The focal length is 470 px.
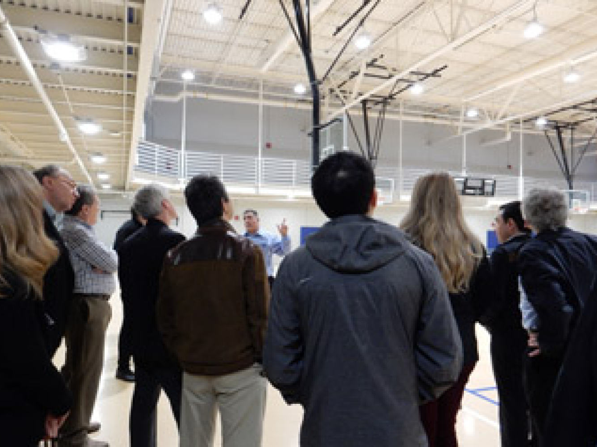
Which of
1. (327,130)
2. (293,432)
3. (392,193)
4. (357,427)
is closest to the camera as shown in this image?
(357,427)

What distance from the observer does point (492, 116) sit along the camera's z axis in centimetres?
1671

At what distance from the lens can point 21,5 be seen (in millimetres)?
4358

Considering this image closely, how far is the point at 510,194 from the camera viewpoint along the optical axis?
19.9 meters

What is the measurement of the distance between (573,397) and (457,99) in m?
17.3

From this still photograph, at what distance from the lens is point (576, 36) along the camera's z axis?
12550 millimetres

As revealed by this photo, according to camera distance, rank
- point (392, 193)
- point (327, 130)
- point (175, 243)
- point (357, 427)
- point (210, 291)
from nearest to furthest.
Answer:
point (357, 427) → point (210, 291) → point (175, 243) → point (327, 130) → point (392, 193)

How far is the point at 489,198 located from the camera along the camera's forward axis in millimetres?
18410

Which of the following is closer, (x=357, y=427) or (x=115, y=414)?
(x=357, y=427)

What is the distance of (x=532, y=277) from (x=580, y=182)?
79.7ft

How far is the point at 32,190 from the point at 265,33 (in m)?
12.1

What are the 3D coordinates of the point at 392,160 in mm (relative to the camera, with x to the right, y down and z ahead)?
(4107, -2748, 20689)

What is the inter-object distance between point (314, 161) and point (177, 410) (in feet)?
23.3

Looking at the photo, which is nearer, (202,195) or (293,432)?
(202,195)

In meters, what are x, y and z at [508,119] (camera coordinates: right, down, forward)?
(6.52, -3.22, 14.65)

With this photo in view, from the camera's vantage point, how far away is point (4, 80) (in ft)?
18.8

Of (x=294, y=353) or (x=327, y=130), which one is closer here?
(x=294, y=353)

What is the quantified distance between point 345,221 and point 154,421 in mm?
1860

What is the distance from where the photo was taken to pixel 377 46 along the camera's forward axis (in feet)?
43.3

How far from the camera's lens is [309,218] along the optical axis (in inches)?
749

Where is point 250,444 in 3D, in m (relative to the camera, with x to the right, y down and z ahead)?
(-0.23, 1.05, 2.23)

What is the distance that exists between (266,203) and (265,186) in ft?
6.53

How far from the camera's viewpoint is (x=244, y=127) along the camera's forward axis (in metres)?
18.7
